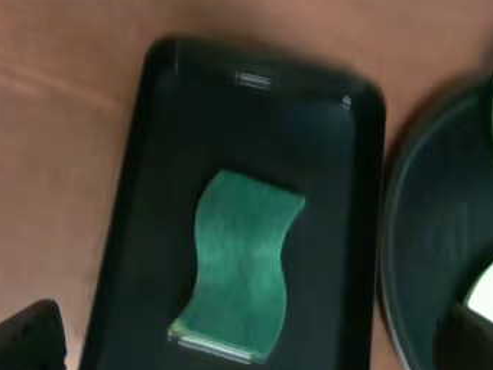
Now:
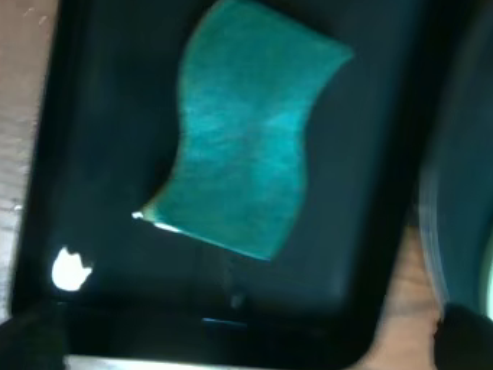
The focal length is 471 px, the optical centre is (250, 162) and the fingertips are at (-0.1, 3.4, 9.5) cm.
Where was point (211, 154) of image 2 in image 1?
[217, 278]
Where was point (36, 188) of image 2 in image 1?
[96, 314]
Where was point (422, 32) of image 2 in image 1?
[355, 182]
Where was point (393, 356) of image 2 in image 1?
out of view
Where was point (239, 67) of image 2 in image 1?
[231, 216]
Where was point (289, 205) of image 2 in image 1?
[278, 312]
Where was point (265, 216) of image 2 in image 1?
[260, 321]
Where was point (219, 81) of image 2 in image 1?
[219, 227]
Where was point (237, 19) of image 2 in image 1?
[227, 185]
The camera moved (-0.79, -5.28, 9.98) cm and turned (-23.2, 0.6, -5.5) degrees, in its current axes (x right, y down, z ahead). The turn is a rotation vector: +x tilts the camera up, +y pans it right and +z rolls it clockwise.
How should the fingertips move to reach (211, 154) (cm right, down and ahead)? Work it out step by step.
Same point in image 1: (217, 278)
Lens distortion: small
With the camera's turn undone = (217, 278) rotated by (23.2, -0.6, 5.5) degrees = (211, 81)
Disparity in y = 81 - 154 = -73 px
Pixels from centre = 81 - 162 = -81 px
Depth = (focal length · move down - pixels from centre · move ahead) / disparity = (471 · (-5.28) - (-81) · 9.98) / (-73) = (-2486.88 - (-808.38)) / (-73) = -1678.5 / (-73) = 23.0 cm
Right of the camera = (x - centre x) · depth / focal length = (211 - 250) · 23.0 / 471 = -1.9 cm
Down from the camera = (y - centre y) · depth / focal length = (154 - 162) · 23.0 / 471 = -0.4 cm
From the fingertips = (right, down, depth) - fingertips = (-1.9, -0.4, 23.0) - (-0.1, 3.4, 9.5) = (-1.8, -3.8, 13.5) cm
If I closed now, would that point be between the fingertips? no
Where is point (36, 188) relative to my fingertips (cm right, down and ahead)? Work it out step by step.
Same point in image 1: (96, 314)
Lens distortion: small
With the camera's turn undone = (96, 314) rotated by (23.2, -0.6, 5.5) degrees = (92, 104)
Disparity in y = 104 - 188 = -84 px
Pixels from centre = 104 - 162 = -58 px
Depth = (focal length · move down - pixels from centre · move ahead) / disparity = (471 · (-5.28) - (-58) · 9.98) / (-84) = (-2486.88 - (-578.84)) / (-84) = -1908.04 / (-84) = 22.7 cm
Right of the camera = (x - centre x) · depth / focal length = (36 - 250) · 22.7 / 471 = -10.3 cm
Down from the camera = (y - centre y) · depth / focal length = (188 - 162) · 22.7 / 471 = 1.3 cm
From the fingertips = (right, down, depth) - fingertips = (-10.3, 1.3, 22.7) - (-0.1, 3.4, 9.5) = (-10.2, -2.1, 13.2) cm
If I closed now, would that point be between the fingertips? no
